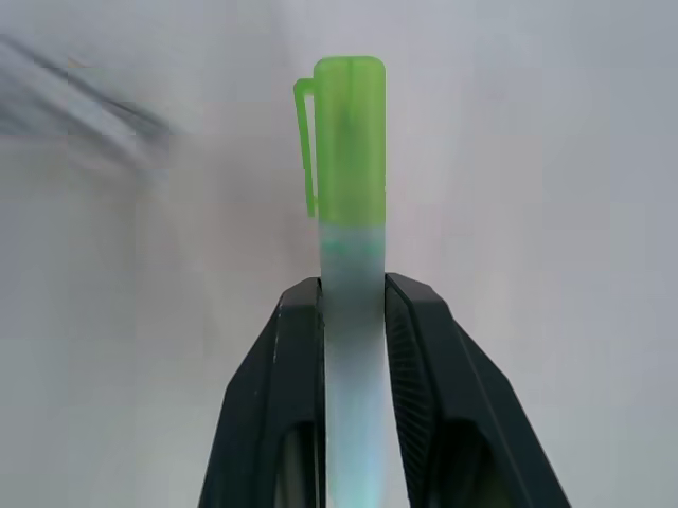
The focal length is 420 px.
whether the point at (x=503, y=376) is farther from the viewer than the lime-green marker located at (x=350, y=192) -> no
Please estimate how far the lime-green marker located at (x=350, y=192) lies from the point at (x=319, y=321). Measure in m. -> 0.029 meters
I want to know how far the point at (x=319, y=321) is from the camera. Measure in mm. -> 73 millimeters
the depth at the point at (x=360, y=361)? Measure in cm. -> 9.6 centimeters
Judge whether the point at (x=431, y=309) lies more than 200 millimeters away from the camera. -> no
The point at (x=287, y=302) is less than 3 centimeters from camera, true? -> no
